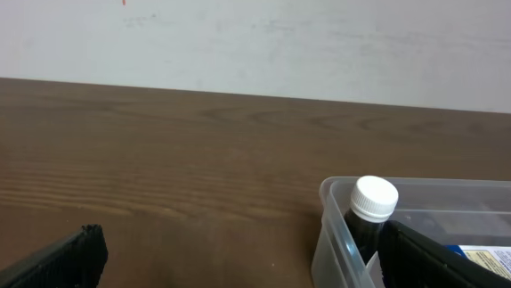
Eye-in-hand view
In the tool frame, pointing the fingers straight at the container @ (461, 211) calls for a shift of 0.213 metres to the right and 0.111 metres down.
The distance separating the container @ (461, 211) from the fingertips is 0.279 metres.
